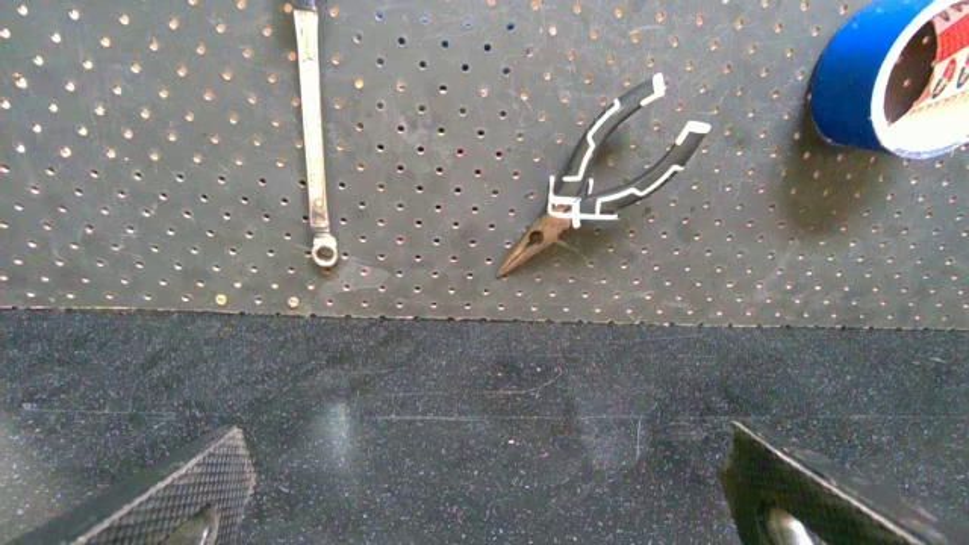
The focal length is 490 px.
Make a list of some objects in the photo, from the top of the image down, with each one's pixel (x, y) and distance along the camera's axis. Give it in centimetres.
- blue tape roll: [850, 82], 29.1 cm
- black pegboard: [152, 155], 30.9 cm
- needle nose pliers: [573, 199], 32.2 cm
- silver wrench: [324, 249], 34.7 cm

